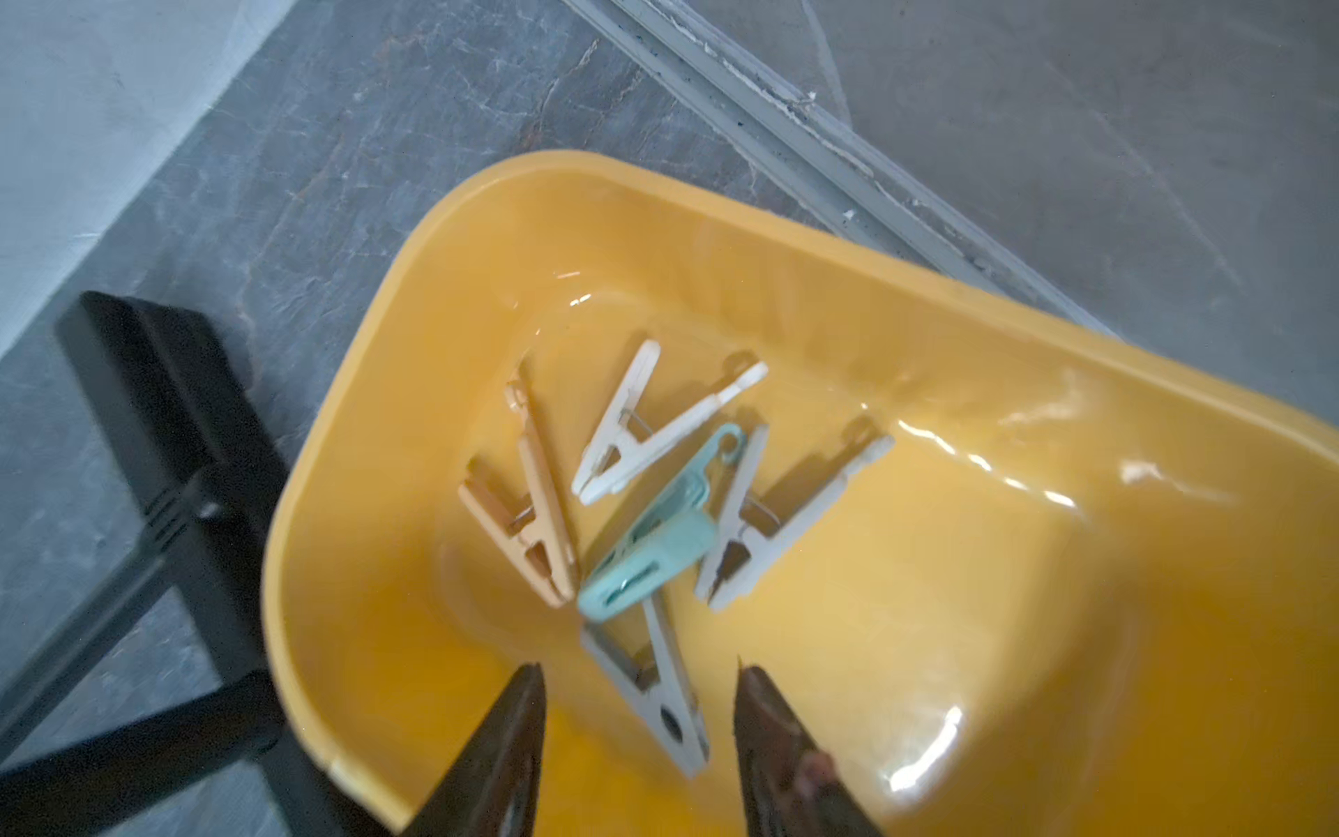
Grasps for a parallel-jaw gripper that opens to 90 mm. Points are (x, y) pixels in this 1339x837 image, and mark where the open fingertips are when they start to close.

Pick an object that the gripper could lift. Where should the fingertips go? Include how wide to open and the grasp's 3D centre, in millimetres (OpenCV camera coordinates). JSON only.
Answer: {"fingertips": [[644, 475], [743, 625]], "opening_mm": 56, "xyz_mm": [16, 40, 159]}

